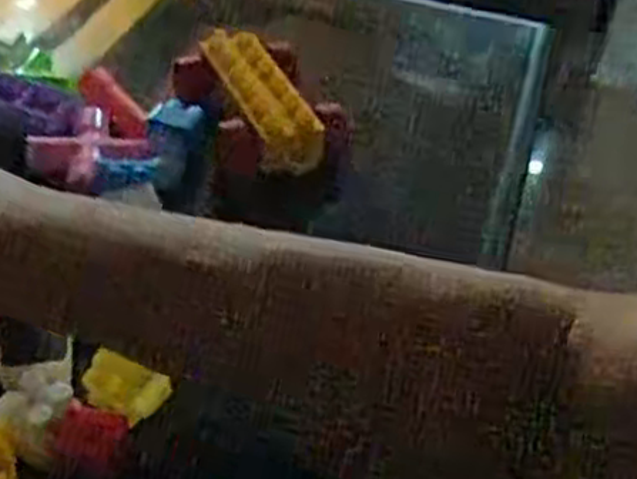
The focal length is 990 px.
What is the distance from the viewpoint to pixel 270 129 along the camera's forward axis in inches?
18.39

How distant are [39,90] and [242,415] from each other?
231 mm

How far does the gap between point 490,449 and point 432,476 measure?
22mm

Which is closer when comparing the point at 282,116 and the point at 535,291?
the point at 535,291

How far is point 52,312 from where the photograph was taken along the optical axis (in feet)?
1.109

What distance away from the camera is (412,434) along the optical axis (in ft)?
1.106

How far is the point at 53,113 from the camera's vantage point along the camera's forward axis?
19.11 inches

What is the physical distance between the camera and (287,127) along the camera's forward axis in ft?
1.535

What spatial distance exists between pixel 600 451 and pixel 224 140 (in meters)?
0.229

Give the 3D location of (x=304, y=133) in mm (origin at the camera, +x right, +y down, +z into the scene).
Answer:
(-7, -50, 467)

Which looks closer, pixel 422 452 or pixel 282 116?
pixel 422 452

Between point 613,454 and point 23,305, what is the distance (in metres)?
0.201

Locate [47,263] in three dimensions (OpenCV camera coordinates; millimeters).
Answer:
(-91, 8, 329)

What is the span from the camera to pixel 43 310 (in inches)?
13.31

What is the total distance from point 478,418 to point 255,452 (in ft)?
0.253

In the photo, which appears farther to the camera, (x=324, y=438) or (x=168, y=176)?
(x=168, y=176)

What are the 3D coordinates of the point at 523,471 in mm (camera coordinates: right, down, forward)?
(67, 76, 331)

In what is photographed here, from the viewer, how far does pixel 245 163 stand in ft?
1.517

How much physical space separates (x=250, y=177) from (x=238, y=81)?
0.058m

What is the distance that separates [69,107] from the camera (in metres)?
0.488

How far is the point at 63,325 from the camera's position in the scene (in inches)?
13.39
